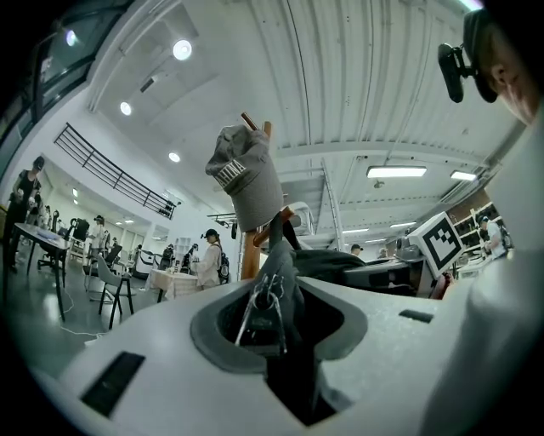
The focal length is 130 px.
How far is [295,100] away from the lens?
1.15m

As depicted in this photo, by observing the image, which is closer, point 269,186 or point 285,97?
point 269,186

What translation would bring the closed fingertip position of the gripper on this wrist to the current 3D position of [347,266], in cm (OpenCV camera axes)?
(11.2, 3.1, 7.6)

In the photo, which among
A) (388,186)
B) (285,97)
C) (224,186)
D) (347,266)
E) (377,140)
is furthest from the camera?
(388,186)

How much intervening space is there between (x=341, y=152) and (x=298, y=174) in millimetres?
1194

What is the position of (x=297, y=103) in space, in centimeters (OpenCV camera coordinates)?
(27.0, -127.4, 117.8)

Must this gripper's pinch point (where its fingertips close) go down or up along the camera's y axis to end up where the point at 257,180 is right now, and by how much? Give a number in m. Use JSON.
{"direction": "up", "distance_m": 0.113}

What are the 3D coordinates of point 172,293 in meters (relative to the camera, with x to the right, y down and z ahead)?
(-1.266, 0.973, 1.191)

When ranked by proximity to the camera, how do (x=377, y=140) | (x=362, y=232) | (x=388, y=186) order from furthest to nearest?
(x=362, y=232), (x=388, y=186), (x=377, y=140)

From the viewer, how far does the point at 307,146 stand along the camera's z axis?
1.68 metres

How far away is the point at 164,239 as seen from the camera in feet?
13.57

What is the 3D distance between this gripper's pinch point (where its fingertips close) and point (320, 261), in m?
0.11

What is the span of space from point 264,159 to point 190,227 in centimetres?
515.8

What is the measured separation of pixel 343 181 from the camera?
241.1cm

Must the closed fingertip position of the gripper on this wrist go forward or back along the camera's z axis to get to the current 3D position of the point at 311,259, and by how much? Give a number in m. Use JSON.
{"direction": "forward", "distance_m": 0.087}

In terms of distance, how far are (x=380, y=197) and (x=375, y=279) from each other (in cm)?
380.8

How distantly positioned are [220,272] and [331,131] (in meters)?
2.53

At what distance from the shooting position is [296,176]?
0.87 m

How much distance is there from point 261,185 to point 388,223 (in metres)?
5.61

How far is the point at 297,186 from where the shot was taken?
92.9cm

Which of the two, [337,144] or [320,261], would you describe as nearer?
[320,261]

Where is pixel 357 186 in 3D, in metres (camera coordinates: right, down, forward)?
(1.826, -0.636, 2.493)

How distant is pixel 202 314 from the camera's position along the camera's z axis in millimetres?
52

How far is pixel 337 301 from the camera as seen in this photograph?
6.1cm

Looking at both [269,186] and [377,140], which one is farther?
[377,140]

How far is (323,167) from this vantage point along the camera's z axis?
0.82 m

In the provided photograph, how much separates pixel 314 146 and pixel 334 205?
134.7 centimetres
